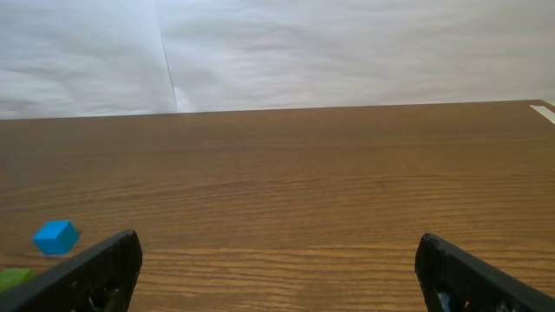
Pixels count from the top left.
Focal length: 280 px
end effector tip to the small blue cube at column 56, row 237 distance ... 32.1 centimeters
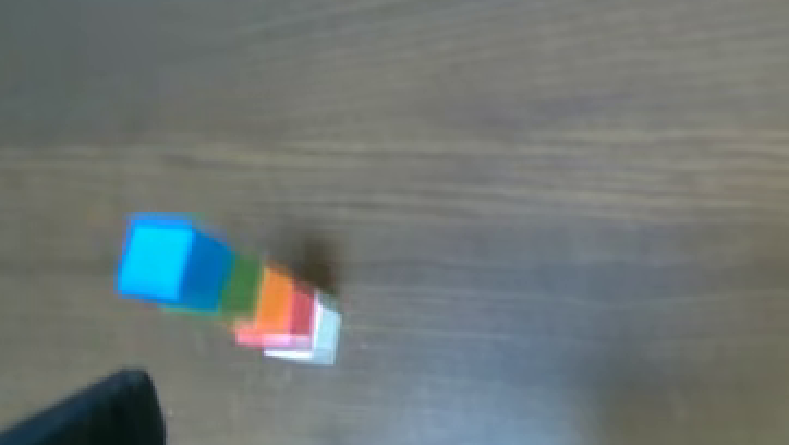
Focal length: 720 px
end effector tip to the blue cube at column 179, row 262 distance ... 19.5 centimeters
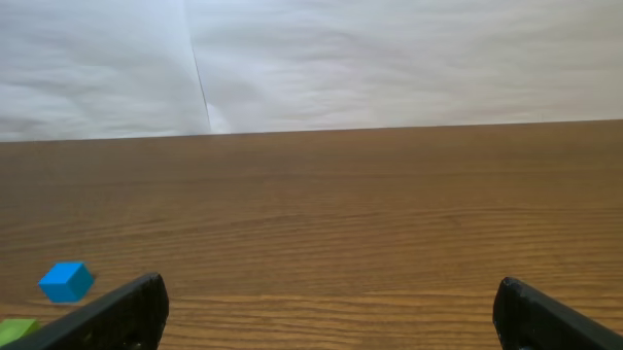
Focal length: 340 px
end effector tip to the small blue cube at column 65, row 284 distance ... 32.3 centimeters
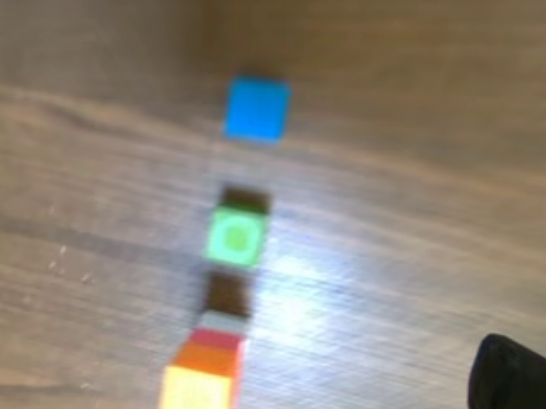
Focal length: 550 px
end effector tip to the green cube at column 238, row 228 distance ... 16.5 centimeters
